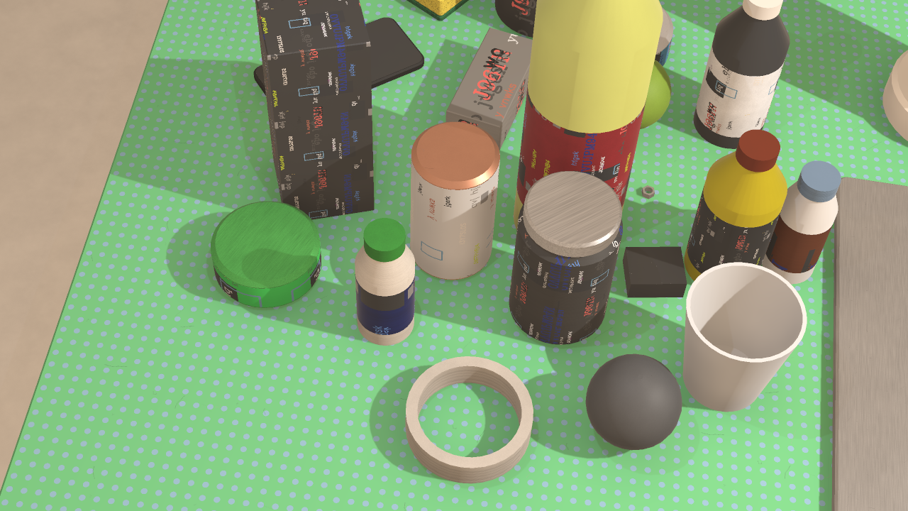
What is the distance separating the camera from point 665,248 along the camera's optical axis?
109.4cm

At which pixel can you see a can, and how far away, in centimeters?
[266, 254], 105.7 centimeters

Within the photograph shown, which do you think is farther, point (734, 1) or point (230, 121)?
point (734, 1)

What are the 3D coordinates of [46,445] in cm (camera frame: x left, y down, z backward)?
(29.6, 13.8, -99.2)

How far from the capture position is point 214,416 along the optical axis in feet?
3.32

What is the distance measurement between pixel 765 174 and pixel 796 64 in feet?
0.94

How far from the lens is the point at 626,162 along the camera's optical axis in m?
1.03

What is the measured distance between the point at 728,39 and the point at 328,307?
0.39 meters

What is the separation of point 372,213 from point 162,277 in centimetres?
17.8

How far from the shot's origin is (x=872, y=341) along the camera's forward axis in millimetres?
1055

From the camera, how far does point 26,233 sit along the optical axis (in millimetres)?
2167

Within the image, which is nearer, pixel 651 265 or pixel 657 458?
pixel 657 458

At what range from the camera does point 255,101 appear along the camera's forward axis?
1.20 metres

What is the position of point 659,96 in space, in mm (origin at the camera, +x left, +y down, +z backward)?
(-173, -134, -1152)

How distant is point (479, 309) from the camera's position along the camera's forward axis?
1.07 metres

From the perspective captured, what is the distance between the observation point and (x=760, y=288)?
1.01 meters

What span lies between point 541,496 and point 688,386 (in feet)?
0.48
